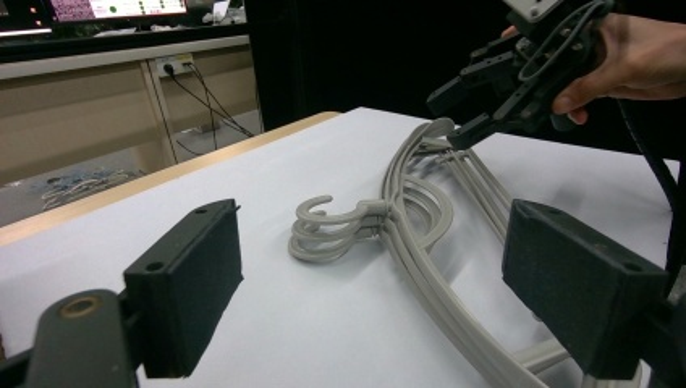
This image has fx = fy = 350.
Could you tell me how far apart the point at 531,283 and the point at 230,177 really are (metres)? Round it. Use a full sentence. The distance from the point at 531,283 to the point at 230,177 is 0.44 metres.
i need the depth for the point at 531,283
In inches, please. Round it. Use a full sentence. From where the picture was taken, the point at 531,283 is about 4 inches away.
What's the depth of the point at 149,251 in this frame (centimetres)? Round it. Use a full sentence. From where the picture was taken, the point at 149,251 is about 7 centimetres away.
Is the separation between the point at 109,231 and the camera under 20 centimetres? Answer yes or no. No.
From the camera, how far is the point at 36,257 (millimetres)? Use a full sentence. The point at 36,257 sits 336 millimetres from the camera.
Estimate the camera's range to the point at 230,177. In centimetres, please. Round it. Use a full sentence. The point at 230,177 lies at roughly 48 centimetres from the camera.
